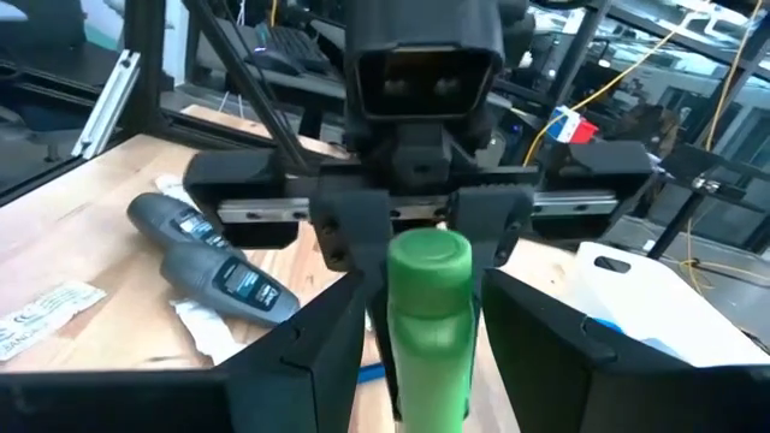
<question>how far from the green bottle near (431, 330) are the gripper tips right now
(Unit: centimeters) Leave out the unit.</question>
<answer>1.4</answer>
